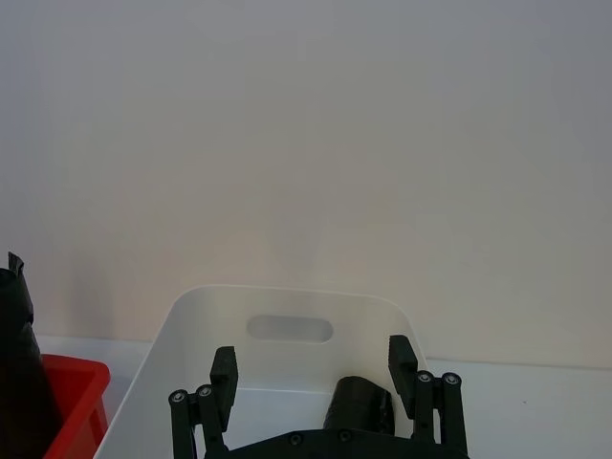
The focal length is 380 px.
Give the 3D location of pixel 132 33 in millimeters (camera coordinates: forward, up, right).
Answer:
(271, 142, -125)

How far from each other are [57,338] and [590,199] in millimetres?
554

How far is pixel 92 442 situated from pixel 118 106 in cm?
26.3

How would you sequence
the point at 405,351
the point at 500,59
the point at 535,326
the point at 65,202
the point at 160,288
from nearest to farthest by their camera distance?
the point at 405,351 → the point at 500,59 → the point at 65,202 → the point at 160,288 → the point at 535,326

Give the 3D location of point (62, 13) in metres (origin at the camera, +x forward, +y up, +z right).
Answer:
(0.265, 0.154, -0.171)

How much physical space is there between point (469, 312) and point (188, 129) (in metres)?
0.331

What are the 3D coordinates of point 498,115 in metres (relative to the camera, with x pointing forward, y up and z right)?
(0.298, 0.092, 0.155)

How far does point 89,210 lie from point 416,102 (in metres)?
0.297

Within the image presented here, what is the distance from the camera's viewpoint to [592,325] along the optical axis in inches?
16.16

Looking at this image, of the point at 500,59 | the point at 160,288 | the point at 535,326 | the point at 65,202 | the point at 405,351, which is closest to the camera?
the point at 405,351

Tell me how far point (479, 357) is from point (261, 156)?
1.095ft

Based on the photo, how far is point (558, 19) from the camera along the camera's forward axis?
0.873 ft

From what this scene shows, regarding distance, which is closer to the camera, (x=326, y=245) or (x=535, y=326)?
(x=326, y=245)

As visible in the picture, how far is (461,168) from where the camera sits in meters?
0.320

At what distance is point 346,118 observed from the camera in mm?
300

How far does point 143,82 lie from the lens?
28.7 centimetres

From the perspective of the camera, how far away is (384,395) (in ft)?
1.091

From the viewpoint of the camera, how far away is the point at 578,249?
360mm

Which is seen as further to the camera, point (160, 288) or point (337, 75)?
point (160, 288)

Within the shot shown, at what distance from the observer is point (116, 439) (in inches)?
8.38

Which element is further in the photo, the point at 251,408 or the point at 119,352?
the point at 119,352

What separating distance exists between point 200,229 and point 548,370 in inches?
16.16

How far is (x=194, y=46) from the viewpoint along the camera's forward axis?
27.5 cm
